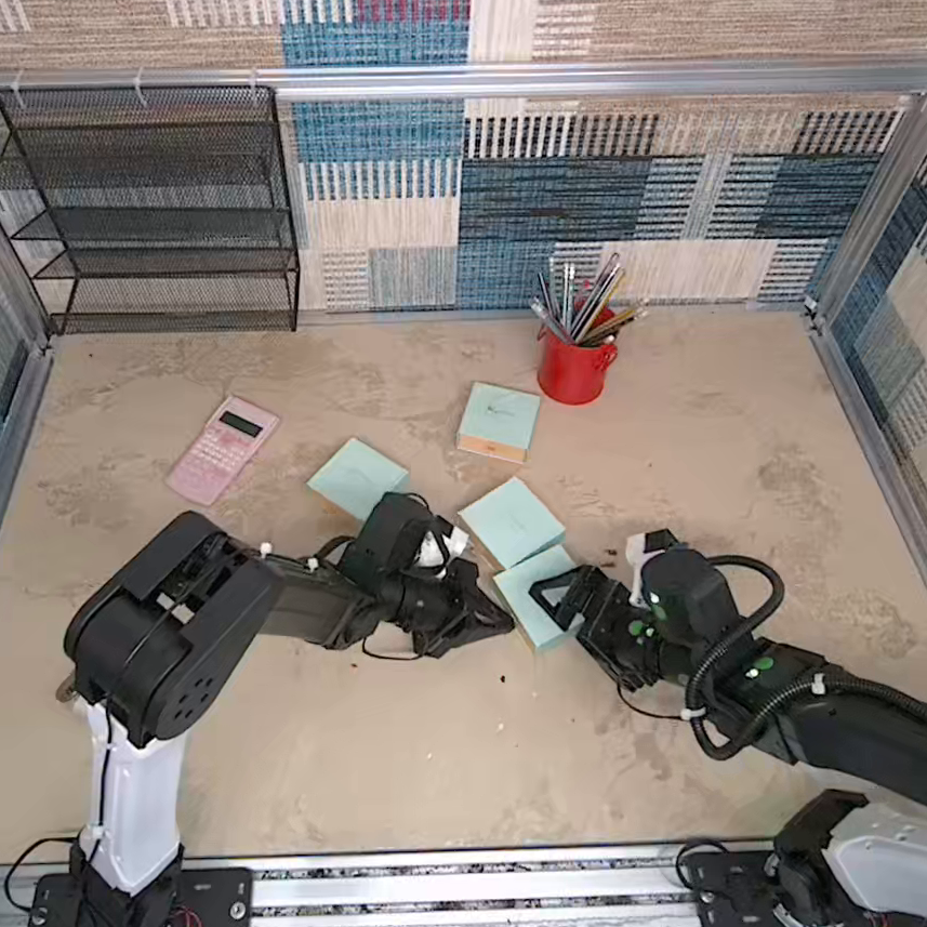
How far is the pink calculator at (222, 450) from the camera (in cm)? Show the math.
Opposite edges: (186, 497), (257, 402)
True size: about 15.8 cm
Apparent size = sqrt((257 - 186)^2 + (497 - 402)^2) = 119 px
Focal length: about 820 px
Distance from the camera = focal length * true size / apparent size = 820 * 15.8 / 119 = 108.9 cm
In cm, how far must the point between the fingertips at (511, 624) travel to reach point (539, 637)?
4.1
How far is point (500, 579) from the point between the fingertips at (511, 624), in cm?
5.0
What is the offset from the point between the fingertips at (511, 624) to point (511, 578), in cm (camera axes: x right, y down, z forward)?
0.2, -4.9, 1.4
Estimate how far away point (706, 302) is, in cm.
126.8
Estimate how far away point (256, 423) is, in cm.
108.3
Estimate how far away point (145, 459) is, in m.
1.08
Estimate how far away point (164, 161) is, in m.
1.06
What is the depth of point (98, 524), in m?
1.01
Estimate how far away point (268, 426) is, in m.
1.08
